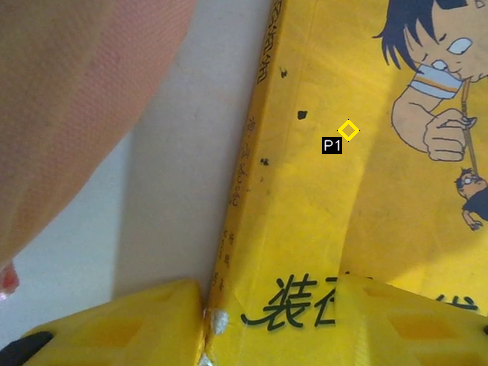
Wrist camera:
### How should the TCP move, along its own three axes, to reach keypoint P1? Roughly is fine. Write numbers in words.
right: twenty-one millimetres, then up: forty millimetres, then forward: seventeen millimetres

